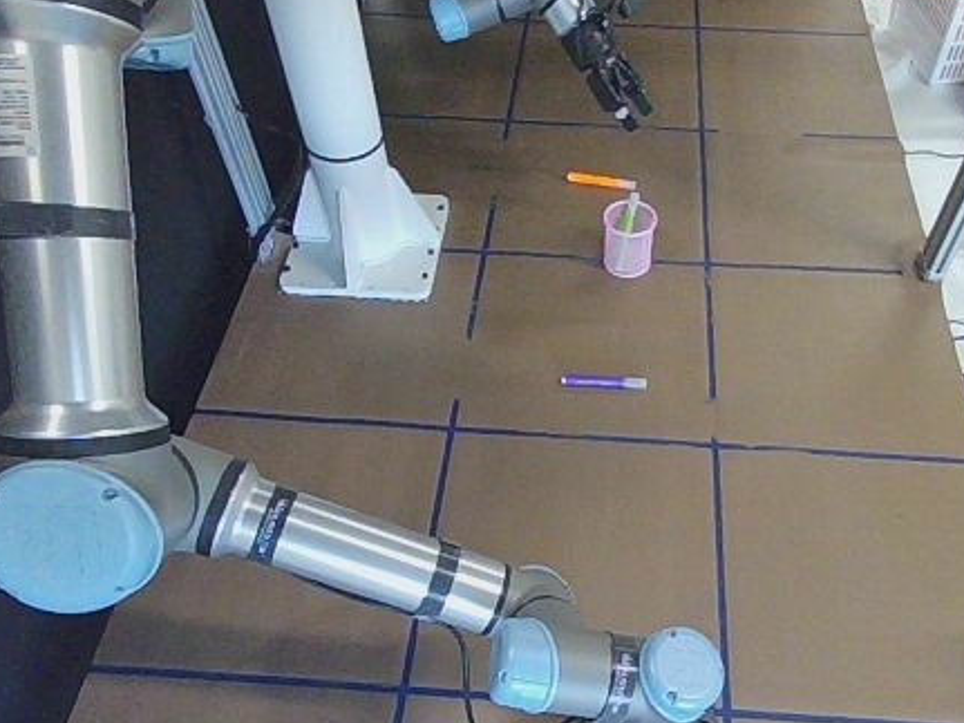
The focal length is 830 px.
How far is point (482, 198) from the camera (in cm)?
157.4
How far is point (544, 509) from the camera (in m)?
1.18
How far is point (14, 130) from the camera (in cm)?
53.7
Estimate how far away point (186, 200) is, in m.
1.38
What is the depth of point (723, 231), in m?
1.52
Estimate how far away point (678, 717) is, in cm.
70.0
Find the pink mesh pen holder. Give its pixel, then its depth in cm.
(627, 240), 141.1 cm
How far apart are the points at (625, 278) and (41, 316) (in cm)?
102.3
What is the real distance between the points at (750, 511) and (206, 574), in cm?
75.5
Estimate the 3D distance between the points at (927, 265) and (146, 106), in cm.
127.8
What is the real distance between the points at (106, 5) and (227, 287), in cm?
107.9
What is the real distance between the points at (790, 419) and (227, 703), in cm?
88.2
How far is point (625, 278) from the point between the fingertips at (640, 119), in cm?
26.0
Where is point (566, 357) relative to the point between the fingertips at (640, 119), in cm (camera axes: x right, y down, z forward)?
-11.7, 37.2, 3.6
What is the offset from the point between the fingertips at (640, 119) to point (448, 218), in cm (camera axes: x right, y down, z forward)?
-33.4, 9.4, 21.4
